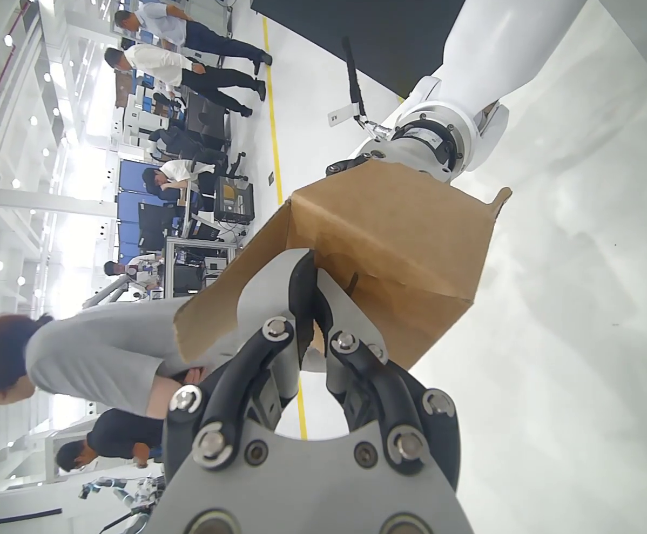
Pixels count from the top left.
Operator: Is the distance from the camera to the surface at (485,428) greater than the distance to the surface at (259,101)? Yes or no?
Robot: No
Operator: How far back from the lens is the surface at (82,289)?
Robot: Approx. 17.4 feet
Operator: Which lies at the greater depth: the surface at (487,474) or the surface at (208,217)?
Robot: The surface at (208,217)
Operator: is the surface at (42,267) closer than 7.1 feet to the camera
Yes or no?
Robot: No
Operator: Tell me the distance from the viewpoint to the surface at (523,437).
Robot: Approx. 1.2 feet
